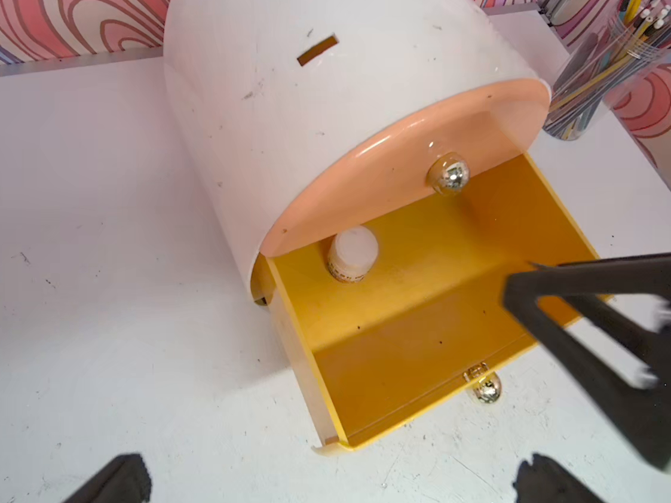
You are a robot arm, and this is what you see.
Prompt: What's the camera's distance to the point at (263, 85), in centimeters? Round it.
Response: 22 cm

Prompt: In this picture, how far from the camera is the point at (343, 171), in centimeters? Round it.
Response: 19 cm

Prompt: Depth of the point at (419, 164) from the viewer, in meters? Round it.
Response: 0.22 m

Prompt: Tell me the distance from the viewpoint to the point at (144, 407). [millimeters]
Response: 334 mm

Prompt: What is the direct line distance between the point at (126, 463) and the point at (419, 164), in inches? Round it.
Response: 7 in

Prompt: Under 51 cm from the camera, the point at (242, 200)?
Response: yes

